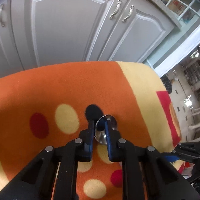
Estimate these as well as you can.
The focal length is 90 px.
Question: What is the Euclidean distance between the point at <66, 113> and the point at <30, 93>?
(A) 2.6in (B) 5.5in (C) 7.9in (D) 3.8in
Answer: (A)

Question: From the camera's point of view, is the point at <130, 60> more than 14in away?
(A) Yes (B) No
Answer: (A)

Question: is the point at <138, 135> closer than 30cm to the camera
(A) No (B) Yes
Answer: (B)

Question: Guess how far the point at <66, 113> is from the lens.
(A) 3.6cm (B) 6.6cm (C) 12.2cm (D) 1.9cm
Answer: (C)

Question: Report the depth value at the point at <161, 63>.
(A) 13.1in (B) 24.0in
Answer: (B)

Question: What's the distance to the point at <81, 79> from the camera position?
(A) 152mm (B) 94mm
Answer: (A)

